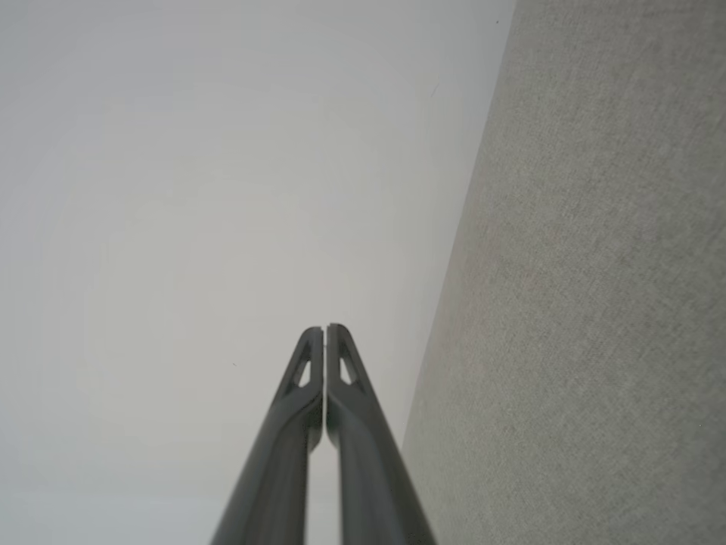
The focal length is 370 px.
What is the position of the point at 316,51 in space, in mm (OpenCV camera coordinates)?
(-55, -264, 441)

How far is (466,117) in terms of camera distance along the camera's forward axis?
50.2 centimetres

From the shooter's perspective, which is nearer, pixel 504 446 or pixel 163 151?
pixel 504 446

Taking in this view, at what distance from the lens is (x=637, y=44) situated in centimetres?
17.9

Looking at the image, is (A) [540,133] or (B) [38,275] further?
(B) [38,275]

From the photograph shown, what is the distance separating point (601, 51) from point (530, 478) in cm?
25.0

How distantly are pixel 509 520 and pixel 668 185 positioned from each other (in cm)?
23.5

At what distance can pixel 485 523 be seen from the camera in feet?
1.007

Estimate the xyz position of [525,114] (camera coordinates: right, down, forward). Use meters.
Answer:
(0.116, -0.113, 0.280)

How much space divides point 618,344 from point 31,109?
24.36 inches

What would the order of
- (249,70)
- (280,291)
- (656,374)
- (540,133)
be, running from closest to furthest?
(656,374), (540,133), (249,70), (280,291)

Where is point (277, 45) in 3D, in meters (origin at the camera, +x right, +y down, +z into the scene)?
(-0.101, -0.270, 0.431)

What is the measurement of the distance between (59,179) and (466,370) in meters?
0.548

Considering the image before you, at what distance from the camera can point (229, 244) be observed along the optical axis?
524 millimetres

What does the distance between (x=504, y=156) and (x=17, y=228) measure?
0.611m

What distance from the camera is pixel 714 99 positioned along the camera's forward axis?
0.472 ft

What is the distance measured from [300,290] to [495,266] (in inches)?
13.00

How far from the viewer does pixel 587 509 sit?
7.89 inches

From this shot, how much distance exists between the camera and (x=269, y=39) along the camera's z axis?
428 millimetres

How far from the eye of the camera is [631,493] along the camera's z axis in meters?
0.175

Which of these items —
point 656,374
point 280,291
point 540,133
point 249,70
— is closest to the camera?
point 656,374

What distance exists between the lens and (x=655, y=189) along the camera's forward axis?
6.60 inches
